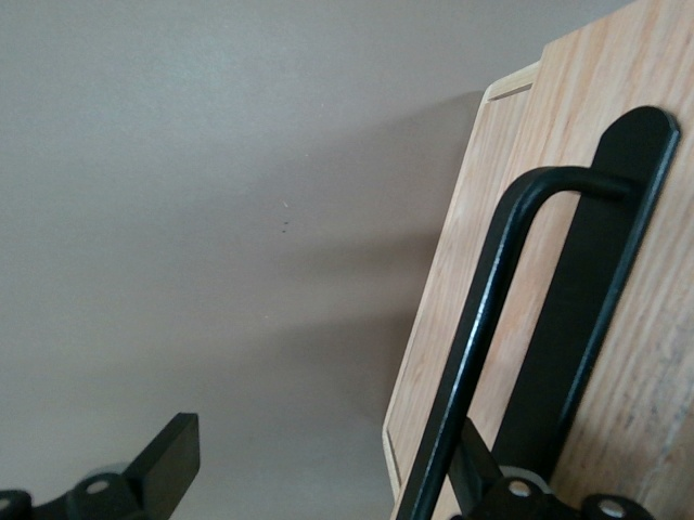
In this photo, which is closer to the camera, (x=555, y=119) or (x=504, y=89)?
(x=555, y=119)

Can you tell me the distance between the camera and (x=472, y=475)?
11.4cm

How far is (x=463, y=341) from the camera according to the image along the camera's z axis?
118mm

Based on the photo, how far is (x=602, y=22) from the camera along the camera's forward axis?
0.158 metres

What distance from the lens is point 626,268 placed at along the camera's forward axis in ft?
0.395

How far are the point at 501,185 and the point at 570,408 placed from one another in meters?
0.175

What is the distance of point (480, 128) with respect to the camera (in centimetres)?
33.5

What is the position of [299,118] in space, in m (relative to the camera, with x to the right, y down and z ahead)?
(-0.041, -0.121, 0.345)

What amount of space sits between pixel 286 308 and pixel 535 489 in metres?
0.302

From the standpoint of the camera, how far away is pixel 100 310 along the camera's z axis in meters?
0.371

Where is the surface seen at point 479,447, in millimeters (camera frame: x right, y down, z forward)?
(38, 53, 122)

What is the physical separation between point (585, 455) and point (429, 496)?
0.047m

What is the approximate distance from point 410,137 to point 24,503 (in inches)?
13.01

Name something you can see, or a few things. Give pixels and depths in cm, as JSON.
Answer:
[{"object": "handle bar", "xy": [477, 325], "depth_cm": 11.5}]

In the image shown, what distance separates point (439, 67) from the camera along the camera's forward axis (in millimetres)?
343

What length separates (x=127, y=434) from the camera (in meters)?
0.403

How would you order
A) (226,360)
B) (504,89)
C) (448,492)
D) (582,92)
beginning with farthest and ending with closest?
(226,360) → (504,89) → (448,492) → (582,92)

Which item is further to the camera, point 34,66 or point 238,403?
point 238,403
